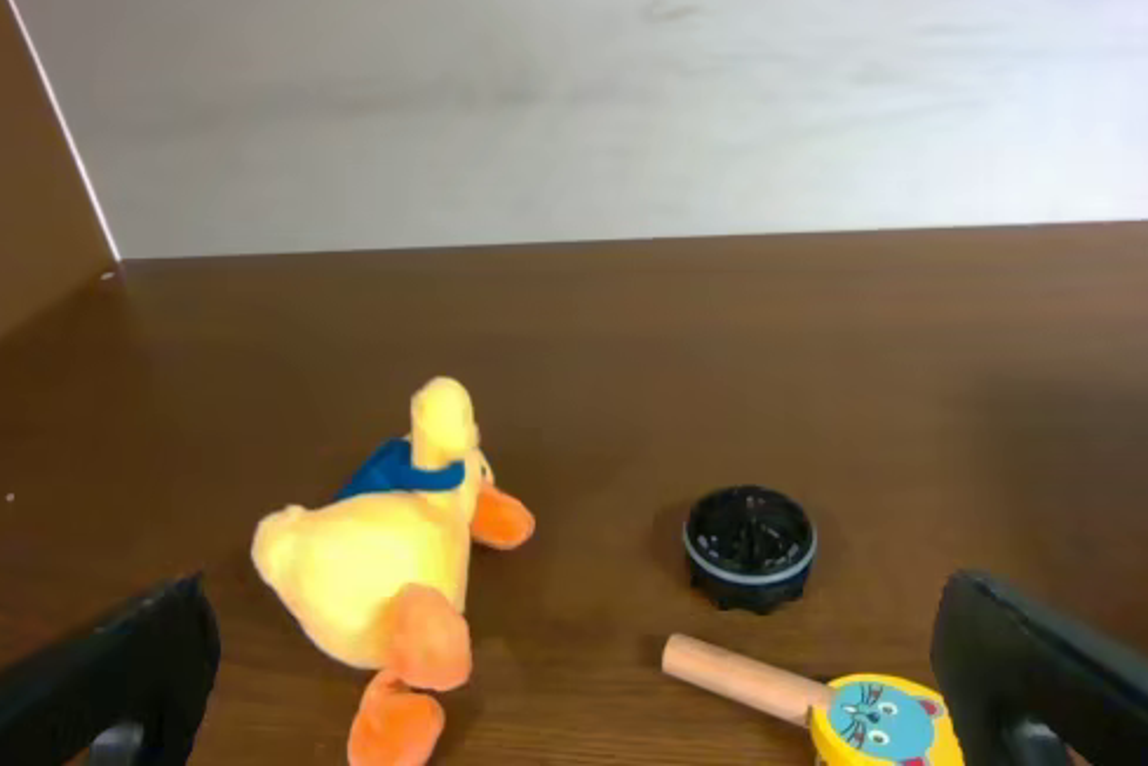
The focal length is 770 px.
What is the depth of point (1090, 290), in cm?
48.4
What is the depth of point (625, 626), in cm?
30.1
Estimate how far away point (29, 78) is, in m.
0.628
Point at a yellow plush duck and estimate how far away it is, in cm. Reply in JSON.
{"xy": [360, 562], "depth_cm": 26.6}
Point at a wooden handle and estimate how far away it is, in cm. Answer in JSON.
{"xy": [757, 684], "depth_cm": 25.8}
